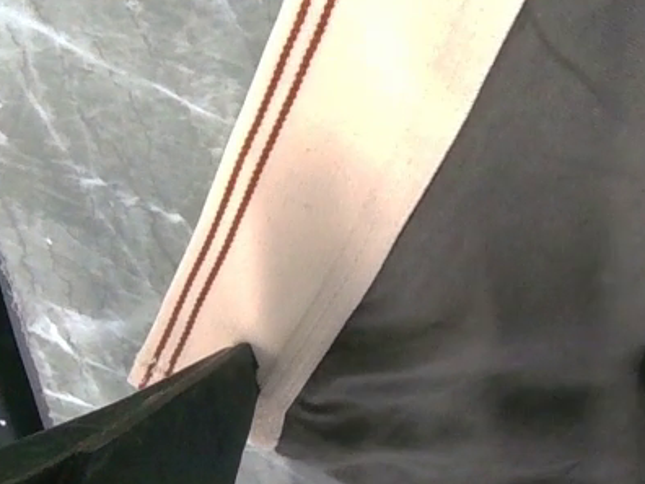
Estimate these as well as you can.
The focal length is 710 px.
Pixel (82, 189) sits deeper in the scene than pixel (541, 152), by 2.6 centimetres.
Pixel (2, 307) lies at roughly 17.3 centimetres from the camera.
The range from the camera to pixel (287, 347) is 15.8 centimetres.
